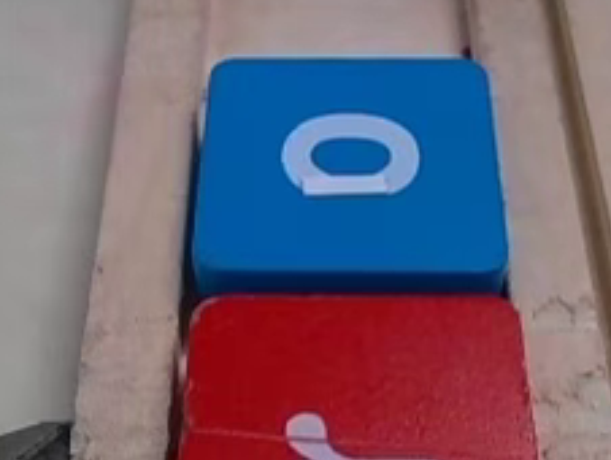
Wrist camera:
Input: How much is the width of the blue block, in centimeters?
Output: 3.0 centimetres
